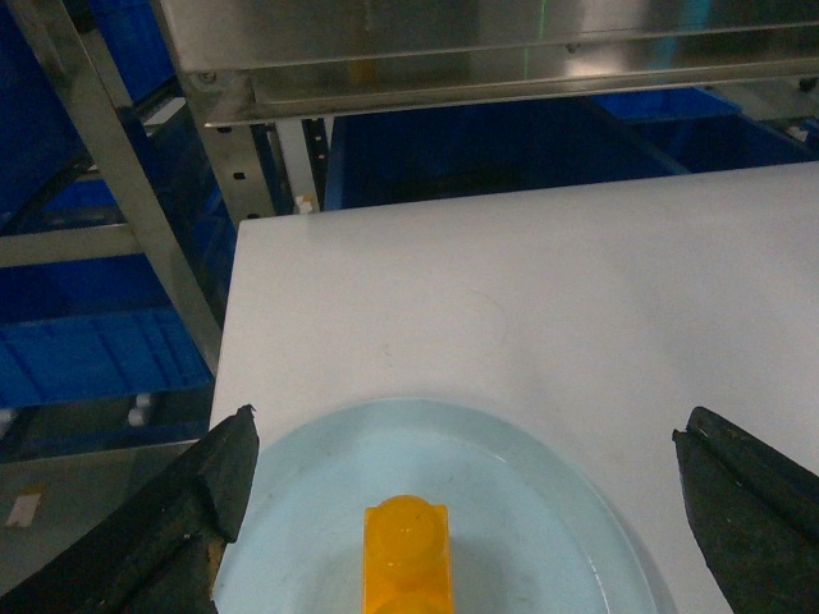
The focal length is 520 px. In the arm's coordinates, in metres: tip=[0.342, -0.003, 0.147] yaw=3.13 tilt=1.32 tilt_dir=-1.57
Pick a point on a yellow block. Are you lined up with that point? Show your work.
Yellow block: at (407, 560)
Where the gripper would land, going straight down: (461, 593)
Offset right in the image ≈ -0.017 m
Offset up in the image ≈ 0.006 m
Image right, in the arm's axes = (cos(yaw), sin(yaw)) = (cos(3.13), sin(3.13)) = (-1.000, 0.012)
Image up, in the arm's axes = (-sin(yaw), cos(yaw)) = (-0.012, -1.000)
Move = offset right · image right + offset up · image up = -0.017 · (-1.000, 0.012) + 0.006 · (-0.012, -1.000) = (0.017, -0.006) m
Target = tip + move = (0.342, -0.003) + (0.017, -0.006) = (0.359, -0.009) m
Distance to move = √(0.017² + (-0.006)²) = 0.018 m
Lined up (within 0.02 m)? 0.018 < 0.02, so yes
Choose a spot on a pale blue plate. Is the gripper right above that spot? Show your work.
Pale blue plate: at (562, 467)
Where the gripper would land, going straight down: (461, 593)
Offset right in the image ≈ 0.049 m
Offset up in the image ≈ 0.060 m
Image right, in the arm's axes = (cos(yaw), sin(yaw)) = (cos(3.13), sin(3.13)) = (-1.000, 0.012)
Image up, in the arm's axes = (-sin(yaw), cos(yaw)) = (-0.012, -1.000)
Move = offset right · image right + offset up · image up = 0.049 · (-1.000, 0.012) + 0.060 · (-0.012, -1.000) = (-0.050, -0.059) m
Target = tip + move = (0.342, -0.003) + (-0.050, -0.059) = (0.292, -0.062) m
Distance to move = √((-0.050)² + (-0.059)²) = 0.077 m
Lined up (within 0.02 m)? 0.077 ≥ 0.02, so no
